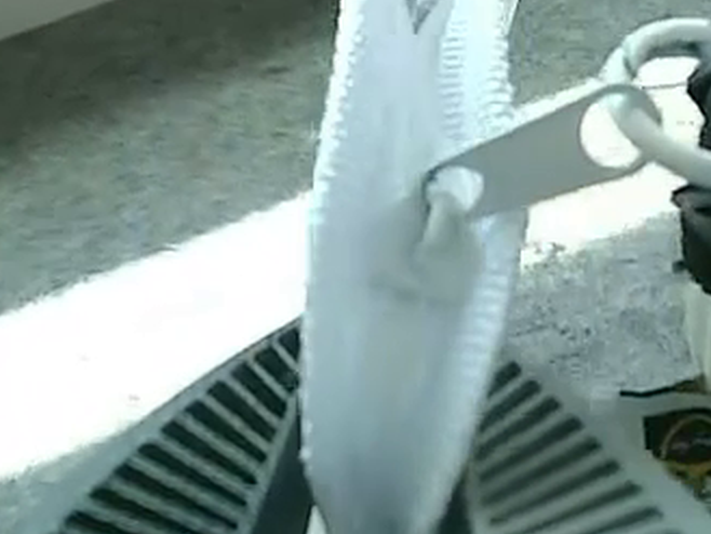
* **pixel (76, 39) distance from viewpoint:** 48.7 centimeters.
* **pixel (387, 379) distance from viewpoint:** 10.8 centimeters.
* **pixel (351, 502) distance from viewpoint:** 10.6 centimeters.
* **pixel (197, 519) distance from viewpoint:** 9.8 centimeters.
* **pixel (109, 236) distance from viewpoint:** 38.8 centimeters.
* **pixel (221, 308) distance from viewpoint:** 35.2 centimeters.
